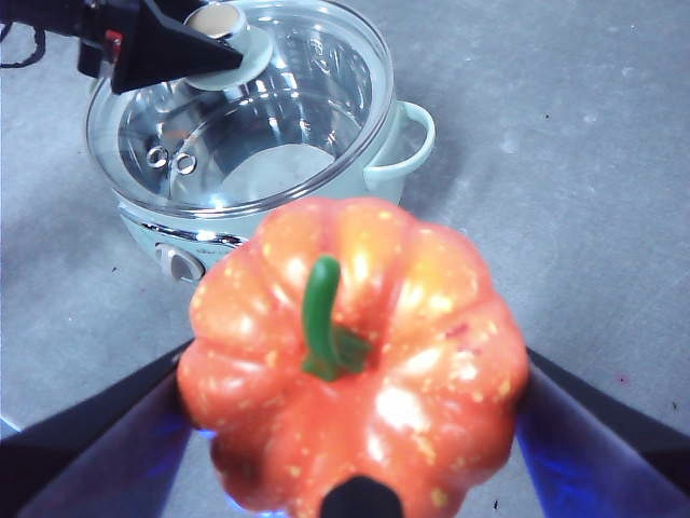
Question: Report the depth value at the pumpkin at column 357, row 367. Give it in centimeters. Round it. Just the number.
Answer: 9

